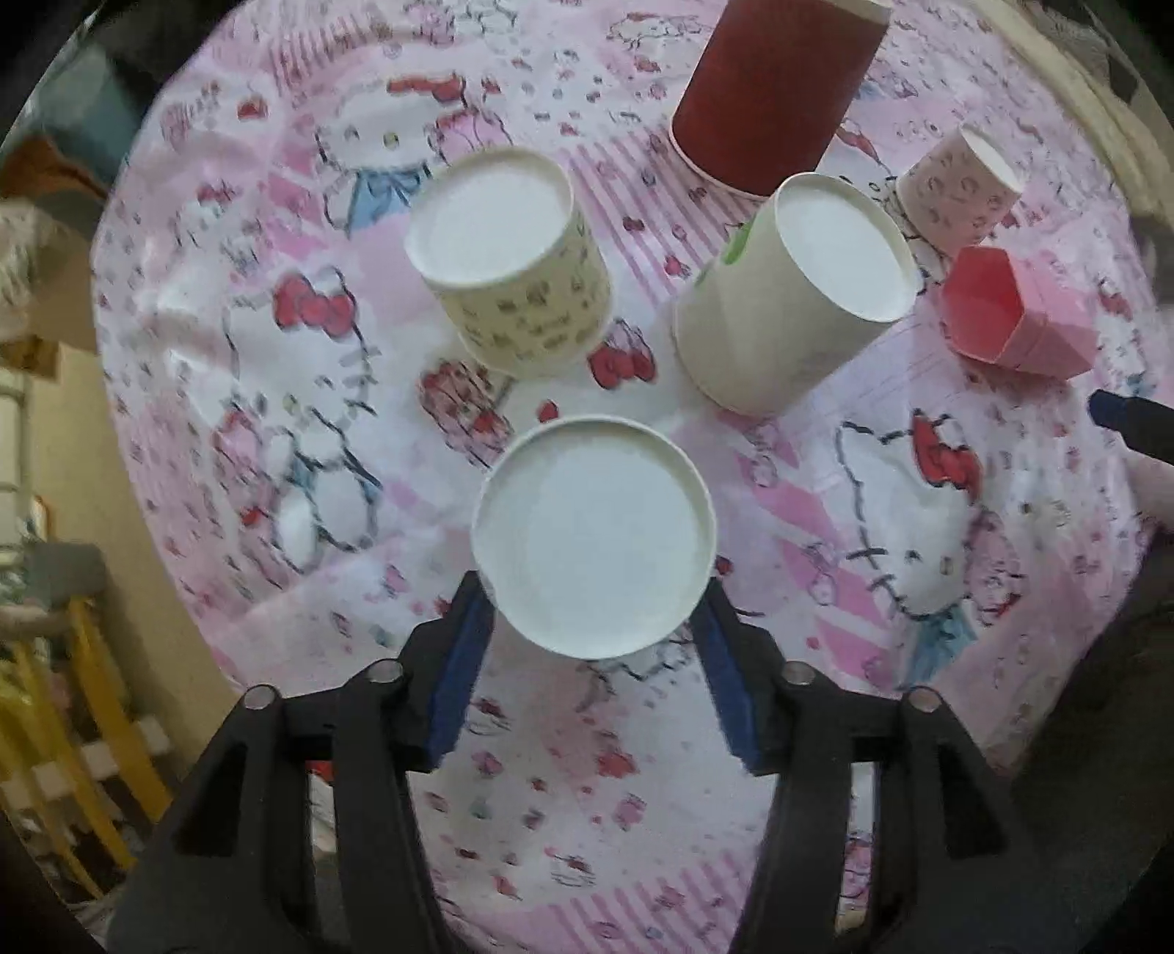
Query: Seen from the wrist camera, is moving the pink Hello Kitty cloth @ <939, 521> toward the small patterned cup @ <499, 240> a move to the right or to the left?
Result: left
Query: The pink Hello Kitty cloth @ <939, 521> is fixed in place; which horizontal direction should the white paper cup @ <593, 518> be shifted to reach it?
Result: right
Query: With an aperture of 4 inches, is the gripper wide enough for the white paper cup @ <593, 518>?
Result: yep
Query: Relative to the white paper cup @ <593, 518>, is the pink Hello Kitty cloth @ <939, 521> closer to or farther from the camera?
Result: farther
